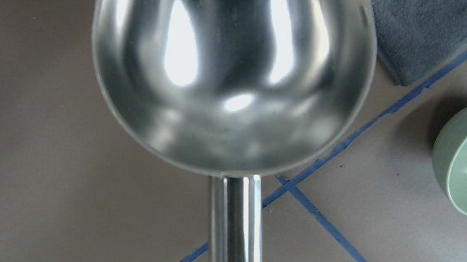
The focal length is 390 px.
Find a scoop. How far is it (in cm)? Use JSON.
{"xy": [235, 35], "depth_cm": 10.6}
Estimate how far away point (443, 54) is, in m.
0.379
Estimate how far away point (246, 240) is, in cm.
10.9
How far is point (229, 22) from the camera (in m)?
0.106
